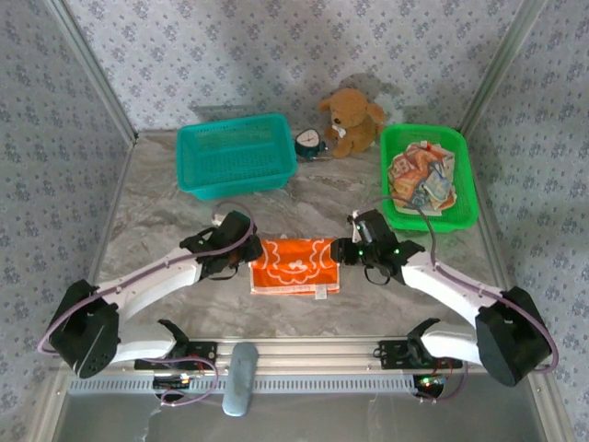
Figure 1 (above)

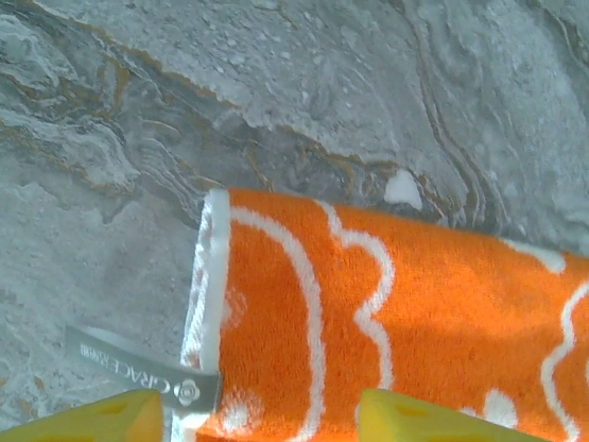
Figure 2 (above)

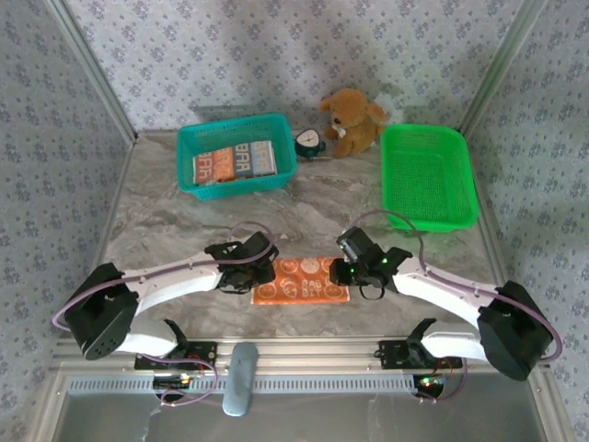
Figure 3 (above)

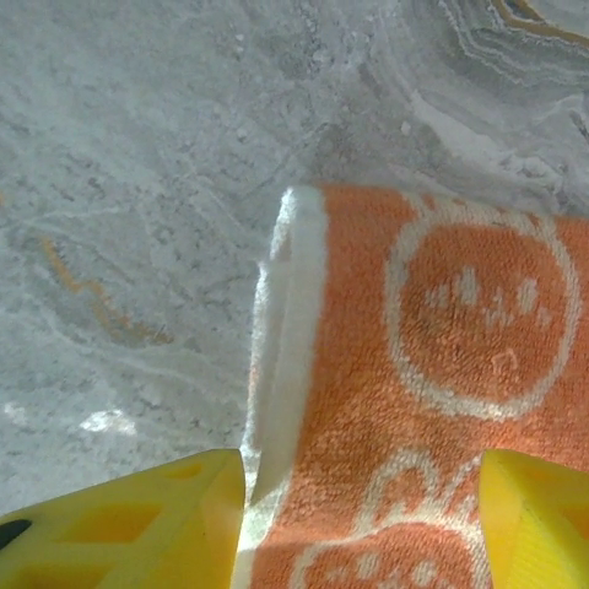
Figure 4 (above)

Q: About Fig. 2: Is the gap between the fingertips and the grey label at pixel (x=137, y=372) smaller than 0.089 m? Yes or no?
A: Yes
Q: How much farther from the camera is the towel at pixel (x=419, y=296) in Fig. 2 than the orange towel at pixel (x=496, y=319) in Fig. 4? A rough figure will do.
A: 0.07 m
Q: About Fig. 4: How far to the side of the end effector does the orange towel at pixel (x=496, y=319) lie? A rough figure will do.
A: Right by 0.03 m
